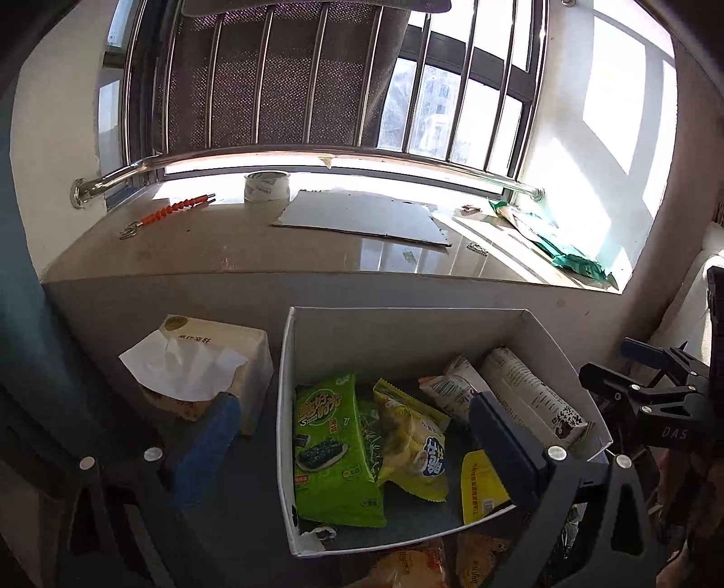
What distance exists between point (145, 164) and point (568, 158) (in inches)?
47.15

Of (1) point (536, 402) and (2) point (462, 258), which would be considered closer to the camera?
(1) point (536, 402)

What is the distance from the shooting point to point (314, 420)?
260mm

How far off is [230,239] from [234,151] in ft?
1.259

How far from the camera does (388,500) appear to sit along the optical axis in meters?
0.226

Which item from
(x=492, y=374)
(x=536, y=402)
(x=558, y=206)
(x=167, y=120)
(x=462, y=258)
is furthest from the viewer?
(x=558, y=206)

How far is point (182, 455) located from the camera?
63 mm

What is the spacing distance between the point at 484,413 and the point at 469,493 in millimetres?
206

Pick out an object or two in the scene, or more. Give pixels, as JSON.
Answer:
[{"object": "dark perforated screen", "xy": [272, 77]}]

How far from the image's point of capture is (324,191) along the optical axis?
22.53 inches

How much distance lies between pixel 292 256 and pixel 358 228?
0.434 ft

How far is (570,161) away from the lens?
1.815 feet

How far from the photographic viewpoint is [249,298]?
0.313m

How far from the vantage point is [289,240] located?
368 mm

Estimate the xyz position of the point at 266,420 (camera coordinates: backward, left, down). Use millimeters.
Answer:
(-283, 101, 120)

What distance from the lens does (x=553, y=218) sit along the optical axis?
67.9 centimetres

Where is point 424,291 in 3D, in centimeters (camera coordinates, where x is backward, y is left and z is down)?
(-34.9, -8.6, -2.7)

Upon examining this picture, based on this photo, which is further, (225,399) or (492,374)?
(492,374)
